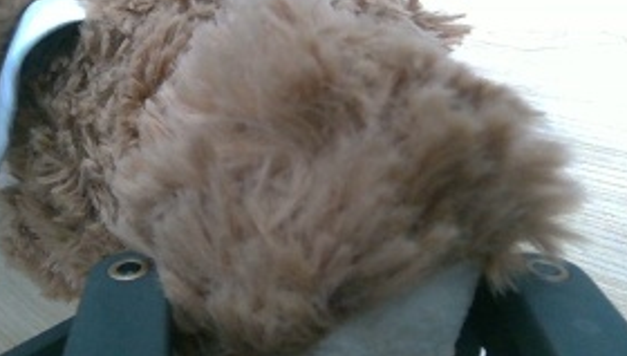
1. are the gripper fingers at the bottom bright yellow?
no, they're dark grey
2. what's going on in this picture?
a fluffy brown plush thing fills most of the view, between two dark gripper fingers, over a light wood-look surface.
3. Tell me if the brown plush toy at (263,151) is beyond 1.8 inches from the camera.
Yes.
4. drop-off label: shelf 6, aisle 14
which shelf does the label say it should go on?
shelf 6
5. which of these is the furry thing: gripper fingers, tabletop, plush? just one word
plush
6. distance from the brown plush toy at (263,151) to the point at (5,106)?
Roughly 3.1 inches.
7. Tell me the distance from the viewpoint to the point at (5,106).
Roughly 4.4 inches.
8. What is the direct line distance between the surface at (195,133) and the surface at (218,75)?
Roughly 0.4 inches.
